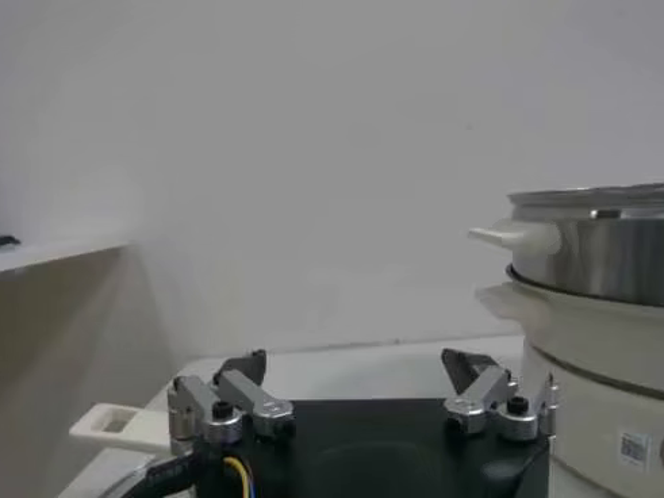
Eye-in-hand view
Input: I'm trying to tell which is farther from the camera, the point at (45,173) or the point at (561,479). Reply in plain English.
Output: The farther one is the point at (45,173).
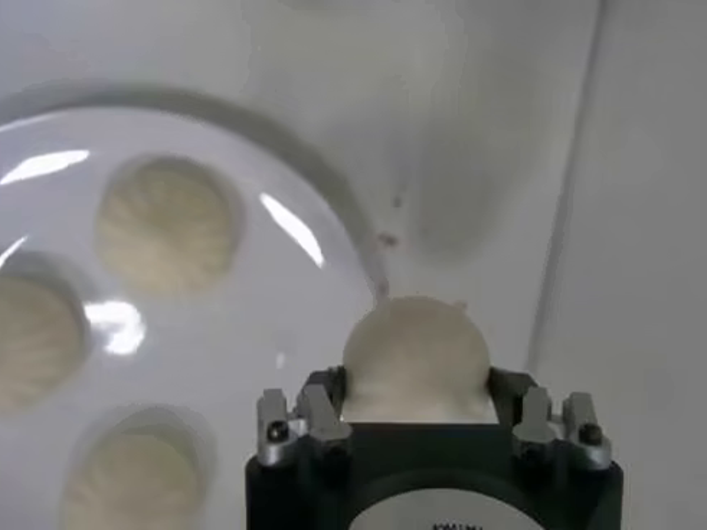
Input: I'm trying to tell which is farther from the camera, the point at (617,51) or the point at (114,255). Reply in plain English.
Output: The farther one is the point at (617,51).
